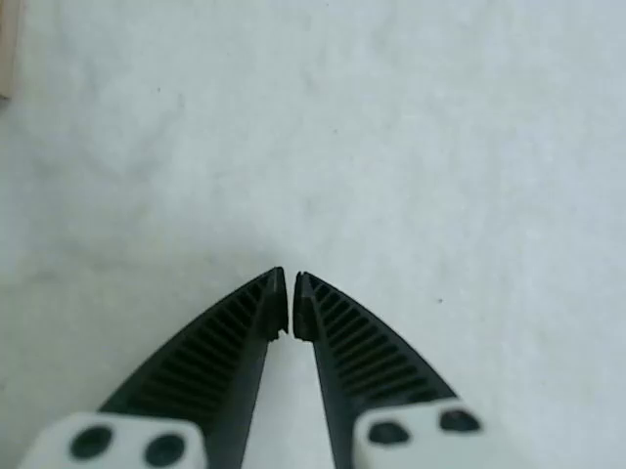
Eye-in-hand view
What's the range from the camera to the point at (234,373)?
Estimated at 89 millimeters.
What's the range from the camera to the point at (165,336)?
Estimated at 125 millimeters.
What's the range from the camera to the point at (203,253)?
Estimated at 125 millimeters.
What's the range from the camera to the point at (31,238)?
Estimated at 123 millimeters.
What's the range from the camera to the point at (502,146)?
Estimated at 131 millimeters.
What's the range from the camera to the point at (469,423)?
Estimated at 76 millimeters.
